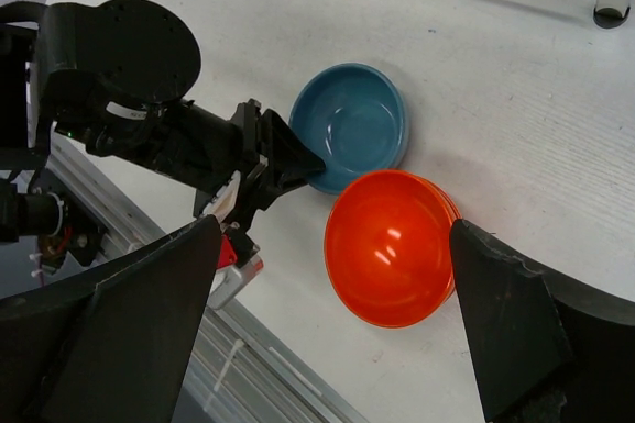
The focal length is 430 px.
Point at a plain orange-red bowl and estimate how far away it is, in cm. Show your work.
Location: (387, 232)
Endpoints: (387, 326), (391, 170)
Size in the image = √((391 − 387)² + (326 − 170)²) = 156 px
Actual size ≈ 11.1 cm
Distance = focal length × actual size ÷ size in the image = 430 × 11.1 ÷ 156 = 30.6 cm
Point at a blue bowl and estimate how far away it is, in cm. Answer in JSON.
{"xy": [348, 114], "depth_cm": 41.8}
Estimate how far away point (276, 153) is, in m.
0.360
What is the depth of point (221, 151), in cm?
30.6
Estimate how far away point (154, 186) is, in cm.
56.0
